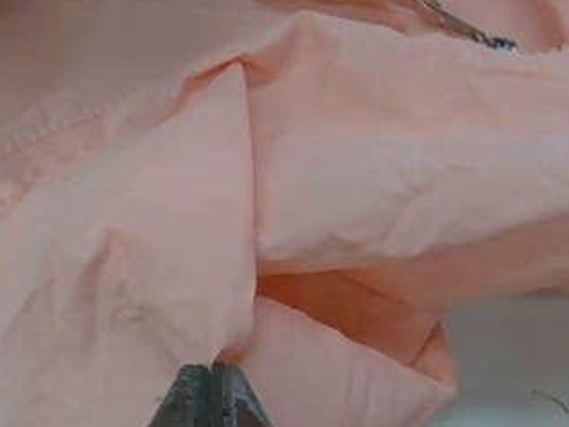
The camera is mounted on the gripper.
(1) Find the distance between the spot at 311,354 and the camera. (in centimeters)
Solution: About 16.4 centimeters.
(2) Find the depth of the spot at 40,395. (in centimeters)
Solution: 16.5 centimeters.
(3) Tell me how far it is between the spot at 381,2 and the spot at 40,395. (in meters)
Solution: Roughly 0.151 meters in a straight line.
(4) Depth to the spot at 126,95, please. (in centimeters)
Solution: Roughly 20.2 centimeters.
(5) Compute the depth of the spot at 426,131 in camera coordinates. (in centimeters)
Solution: Roughly 17.6 centimeters.
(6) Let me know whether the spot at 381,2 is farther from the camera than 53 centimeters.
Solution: nope
